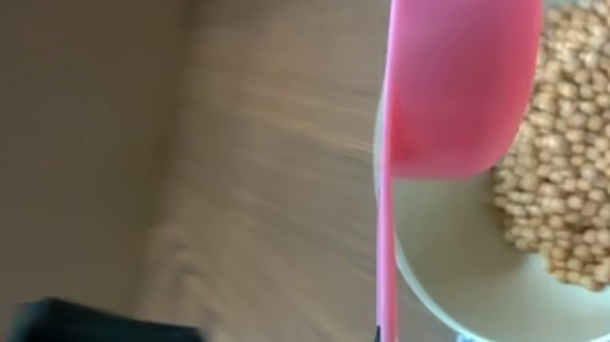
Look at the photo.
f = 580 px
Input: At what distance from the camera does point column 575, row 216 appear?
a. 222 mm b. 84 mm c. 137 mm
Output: a
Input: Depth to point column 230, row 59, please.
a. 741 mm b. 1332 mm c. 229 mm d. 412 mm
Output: a
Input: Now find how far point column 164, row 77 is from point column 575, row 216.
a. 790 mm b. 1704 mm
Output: a
